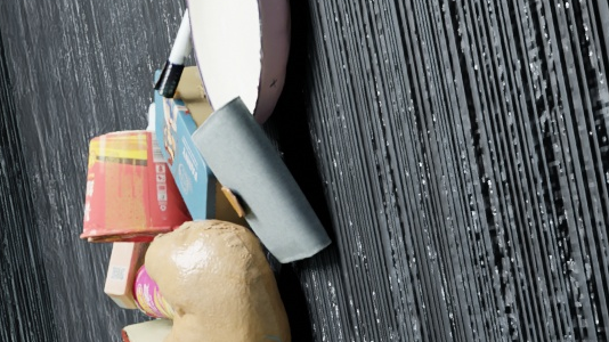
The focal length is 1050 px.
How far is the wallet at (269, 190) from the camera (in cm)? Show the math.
Opposite edges: (213, 112), (309, 257)
Actual size ~ 13.5 cm
Size in pixels = sqrt((309 - 213)**2 + (257 - 112)**2) = 174 px
Distance = focal length * actual size / size in pixels = 1050 * 13.5 / 174 = 81.5 cm
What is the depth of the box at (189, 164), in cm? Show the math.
Opposite edges: (184, 67), (246, 224)
Actual size ~ 15.5 cm
Size in pixels = sqrt((246 - 184)**2 + (224 - 67)**2) = 169 px
Distance = focal length * actual size / size in pixels = 1050 * 15.5 / 169 = 96.3 cm
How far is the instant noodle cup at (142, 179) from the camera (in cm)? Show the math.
Opposite edges: (135, 130), (135, 241)
Actual size ~ 11.9 cm
Size in pixels = 241 - 130 = 111 px
Distance = focal length * actual size / size in pixels = 1050 * 11.9 / 111 = 112.6 cm
